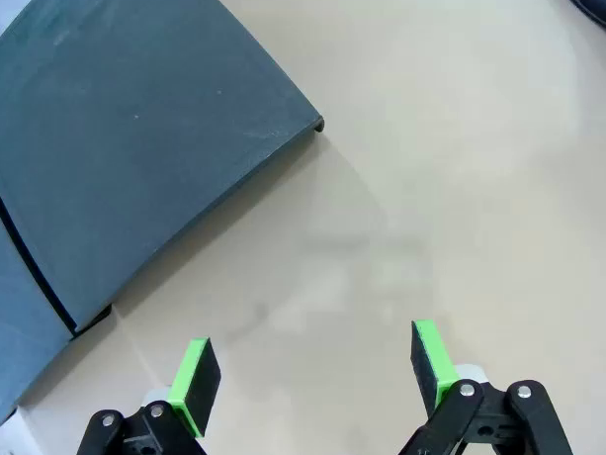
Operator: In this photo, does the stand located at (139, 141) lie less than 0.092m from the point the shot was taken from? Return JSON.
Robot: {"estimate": false}
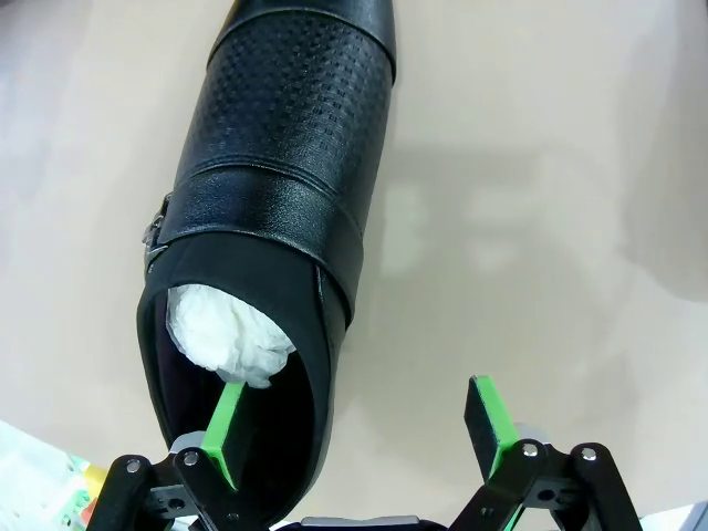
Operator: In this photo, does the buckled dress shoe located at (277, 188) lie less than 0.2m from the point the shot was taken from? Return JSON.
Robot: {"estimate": true}
